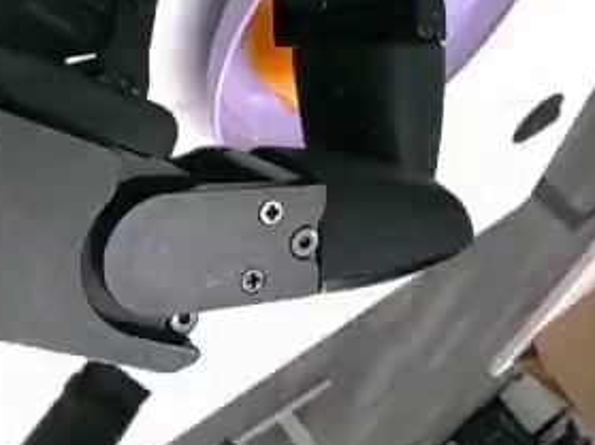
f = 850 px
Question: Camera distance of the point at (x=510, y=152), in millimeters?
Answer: 732 millimeters

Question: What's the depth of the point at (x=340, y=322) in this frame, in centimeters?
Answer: 77.4 centimeters

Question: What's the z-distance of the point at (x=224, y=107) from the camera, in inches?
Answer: 14.6 inches

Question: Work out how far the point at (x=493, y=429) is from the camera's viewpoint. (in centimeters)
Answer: 437.2 centimeters

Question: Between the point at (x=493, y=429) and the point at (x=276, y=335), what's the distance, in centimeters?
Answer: 392.3 centimeters

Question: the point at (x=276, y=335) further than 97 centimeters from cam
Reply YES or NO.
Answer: NO

